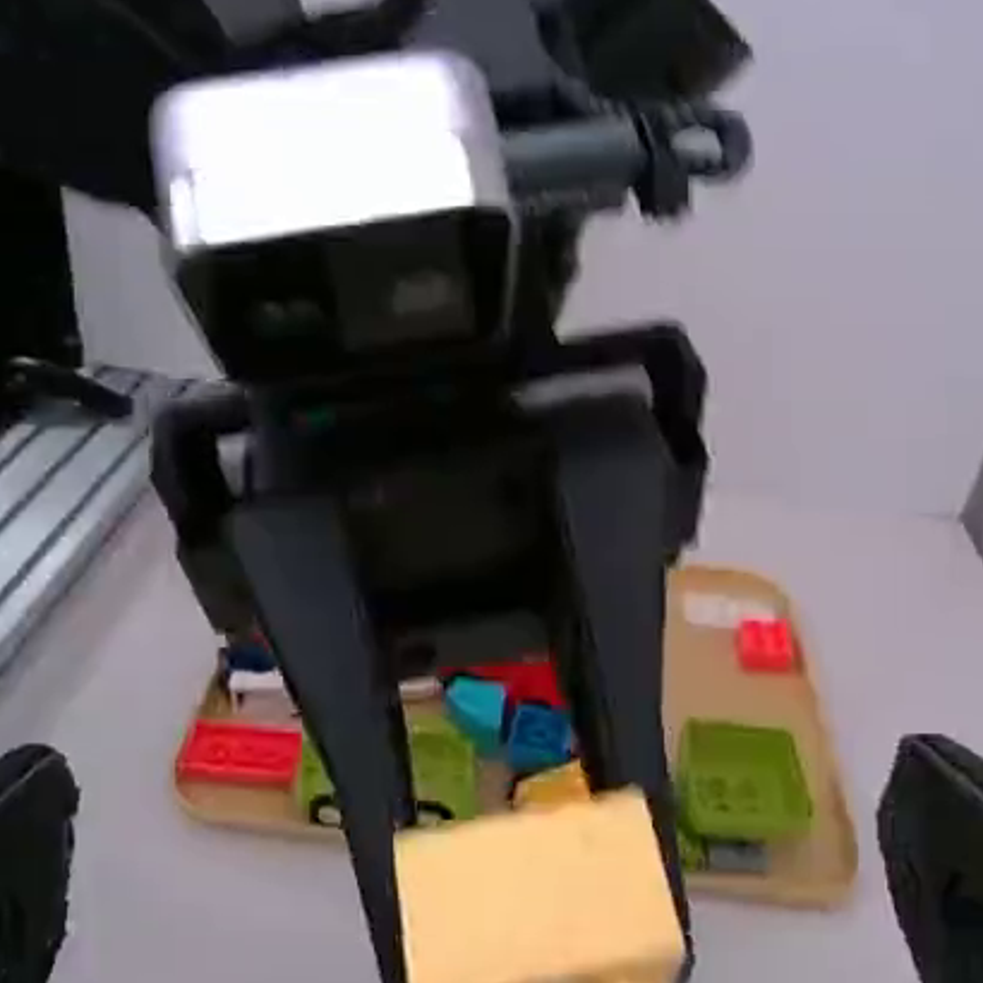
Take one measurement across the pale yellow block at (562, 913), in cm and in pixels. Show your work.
Real size ≈ 3.2 cm
Opposite edges: (403, 943), (669, 894)
Apparent size = √((669 − 403)² + (943 − 894)²) = 270 px
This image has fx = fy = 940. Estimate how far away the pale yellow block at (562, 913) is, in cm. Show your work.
Depth = focal length × real size / apparent size = 940 × 3.2 / 270 = 11.1 cm
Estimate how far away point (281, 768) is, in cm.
52.1
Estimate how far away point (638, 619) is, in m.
0.14
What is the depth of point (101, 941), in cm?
44.3
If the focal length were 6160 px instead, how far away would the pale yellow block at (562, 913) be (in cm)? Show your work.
Depth = focal length × real size / apparent size = 6160 × 3.2 / 270 = 73.0 cm
